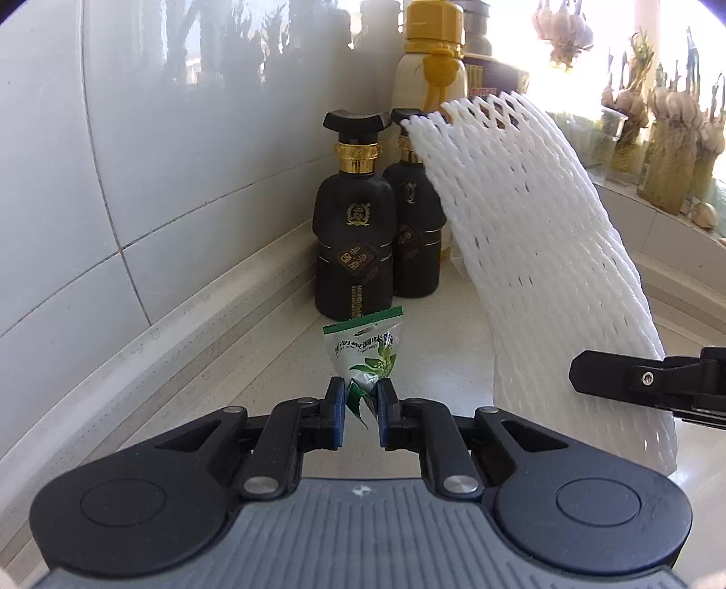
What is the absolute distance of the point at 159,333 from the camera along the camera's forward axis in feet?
0.51

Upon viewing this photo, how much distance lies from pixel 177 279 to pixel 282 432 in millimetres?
124

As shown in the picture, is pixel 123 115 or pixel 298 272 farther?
pixel 298 272

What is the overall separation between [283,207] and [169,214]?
0.293 ft

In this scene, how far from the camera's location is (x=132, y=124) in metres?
0.10

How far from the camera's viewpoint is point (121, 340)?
13.8 centimetres

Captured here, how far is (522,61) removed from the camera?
261 millimetres

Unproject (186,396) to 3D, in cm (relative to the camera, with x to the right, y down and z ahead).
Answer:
(-10.1, 5.2, 17.3)

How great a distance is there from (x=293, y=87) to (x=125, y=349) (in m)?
0.18

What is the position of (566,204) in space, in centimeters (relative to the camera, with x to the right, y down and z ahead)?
(9.9, -5.0, 13.2)

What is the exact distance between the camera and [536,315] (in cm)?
13.7

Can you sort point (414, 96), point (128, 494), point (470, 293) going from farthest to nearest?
point (470, 293) → point (414, 96) → point (128, 494)

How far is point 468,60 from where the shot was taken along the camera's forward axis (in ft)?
0.80

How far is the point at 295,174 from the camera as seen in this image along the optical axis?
21.6 cm

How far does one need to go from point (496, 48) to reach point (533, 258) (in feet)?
0.99

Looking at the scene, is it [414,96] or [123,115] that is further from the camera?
[414,96]

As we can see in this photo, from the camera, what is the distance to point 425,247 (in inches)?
9.86

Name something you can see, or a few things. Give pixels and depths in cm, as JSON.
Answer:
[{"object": "pale counter", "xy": [436, 345], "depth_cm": 23.2}]
